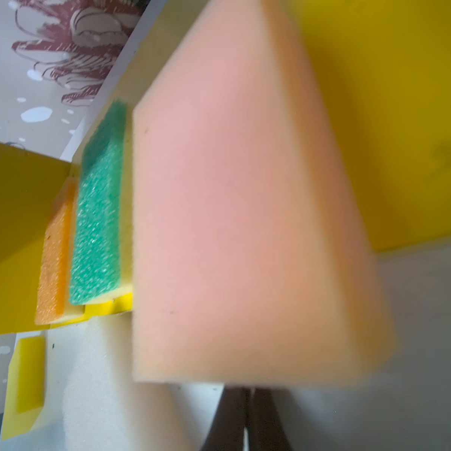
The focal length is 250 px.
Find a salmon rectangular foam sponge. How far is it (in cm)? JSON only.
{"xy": [54, 309], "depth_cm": 20.0}
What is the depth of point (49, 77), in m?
0.38
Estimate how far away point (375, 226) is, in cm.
6.6
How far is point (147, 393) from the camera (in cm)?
12.9
